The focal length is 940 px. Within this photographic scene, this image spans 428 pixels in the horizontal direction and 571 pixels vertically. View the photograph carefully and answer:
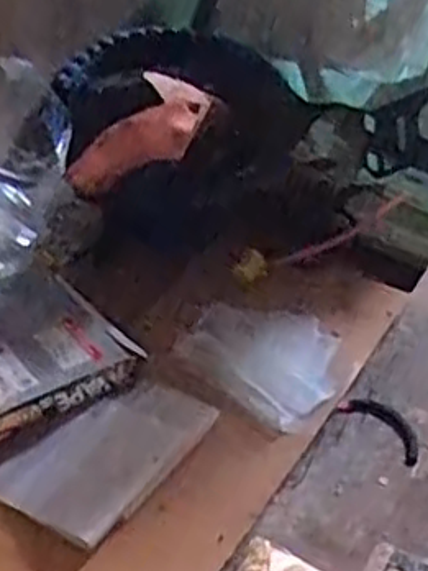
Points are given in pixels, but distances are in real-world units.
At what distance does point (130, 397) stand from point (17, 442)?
0.292ft

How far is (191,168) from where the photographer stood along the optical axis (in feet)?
2.543

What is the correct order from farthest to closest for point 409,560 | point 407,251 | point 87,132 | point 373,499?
point 407,251 → point 87,132 → point 373,499 → point 409,560

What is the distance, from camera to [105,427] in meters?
0.689

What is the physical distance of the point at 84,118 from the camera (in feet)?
2.531

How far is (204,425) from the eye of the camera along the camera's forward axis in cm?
69.0

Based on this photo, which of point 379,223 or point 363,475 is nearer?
point 363,475

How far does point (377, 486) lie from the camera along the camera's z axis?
0.621m

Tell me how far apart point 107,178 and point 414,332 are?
0.900ft

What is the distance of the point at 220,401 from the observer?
70.8cm

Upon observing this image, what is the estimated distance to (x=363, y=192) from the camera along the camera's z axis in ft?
2.898

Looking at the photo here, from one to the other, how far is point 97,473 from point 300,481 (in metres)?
0.146

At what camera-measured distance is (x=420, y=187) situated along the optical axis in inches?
34.04

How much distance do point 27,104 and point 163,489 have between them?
35.7 centimetres

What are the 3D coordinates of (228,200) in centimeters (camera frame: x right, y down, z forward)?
(1.3, -7.1, 79.9)

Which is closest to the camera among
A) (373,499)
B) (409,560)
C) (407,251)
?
(409,560)

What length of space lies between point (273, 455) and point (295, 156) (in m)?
0.351

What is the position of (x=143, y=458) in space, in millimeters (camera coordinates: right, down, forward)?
(-50, 124, 665)

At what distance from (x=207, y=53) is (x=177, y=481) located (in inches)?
17.74

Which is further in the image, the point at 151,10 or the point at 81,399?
the point at 151,10

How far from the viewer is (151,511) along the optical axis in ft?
2.106

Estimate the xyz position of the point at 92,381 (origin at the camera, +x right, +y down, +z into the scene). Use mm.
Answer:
(-91, 73, 708)
